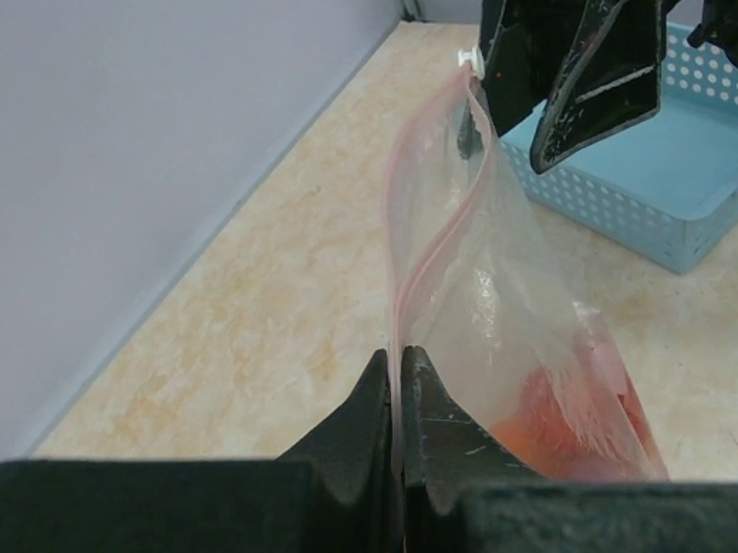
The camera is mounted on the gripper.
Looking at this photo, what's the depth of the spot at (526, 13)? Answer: about 31 cm
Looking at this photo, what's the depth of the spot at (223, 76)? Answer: about 77 cm
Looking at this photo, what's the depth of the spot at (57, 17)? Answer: about 61 cm
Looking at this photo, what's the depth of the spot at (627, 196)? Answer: about 48 cm
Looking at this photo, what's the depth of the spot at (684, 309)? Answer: about 49 cm
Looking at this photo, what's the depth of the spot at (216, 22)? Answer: about 74 cm
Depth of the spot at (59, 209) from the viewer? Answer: about 66 cm
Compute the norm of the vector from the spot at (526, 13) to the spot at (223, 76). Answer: about 54 cm
